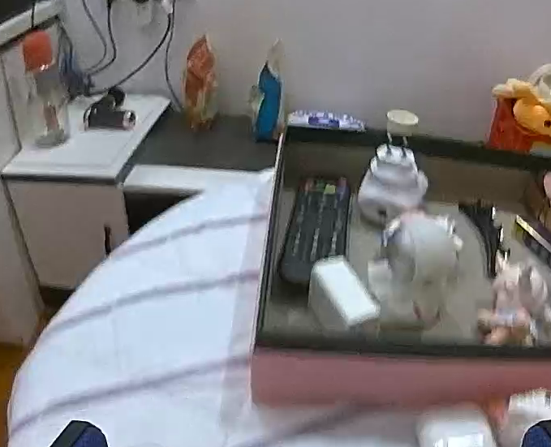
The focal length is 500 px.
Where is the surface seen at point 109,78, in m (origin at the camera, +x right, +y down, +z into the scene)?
(-0.445, -0.396, 1.258)

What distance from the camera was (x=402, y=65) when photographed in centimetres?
117.5

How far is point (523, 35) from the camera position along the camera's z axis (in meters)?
1.08

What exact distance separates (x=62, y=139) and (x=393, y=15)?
823mm

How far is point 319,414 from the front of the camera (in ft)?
0.86

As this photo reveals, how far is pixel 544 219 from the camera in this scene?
0.39m

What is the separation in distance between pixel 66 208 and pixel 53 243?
0.13 meters

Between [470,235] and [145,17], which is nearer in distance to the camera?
[470,235]

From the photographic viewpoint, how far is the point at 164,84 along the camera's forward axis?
1.27 meters

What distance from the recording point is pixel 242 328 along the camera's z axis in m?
0.31

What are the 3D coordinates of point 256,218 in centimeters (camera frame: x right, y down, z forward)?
(-1.6, -0.4, 40.6)

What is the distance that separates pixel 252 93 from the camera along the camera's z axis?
44.52 inches

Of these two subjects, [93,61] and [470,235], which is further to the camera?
[93,61]

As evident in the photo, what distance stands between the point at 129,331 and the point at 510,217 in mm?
337

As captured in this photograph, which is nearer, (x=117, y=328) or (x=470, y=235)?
(x=117, y=328)

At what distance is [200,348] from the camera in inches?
11.69

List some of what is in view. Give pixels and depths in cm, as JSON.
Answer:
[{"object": "remote", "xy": [315, 231], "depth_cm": 36.4}, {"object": "white earbud case", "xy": [454, 444], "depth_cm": 23.1}, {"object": "white plug", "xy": [392, 180], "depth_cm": 37.9}]

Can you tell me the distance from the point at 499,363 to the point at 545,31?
113.9cm
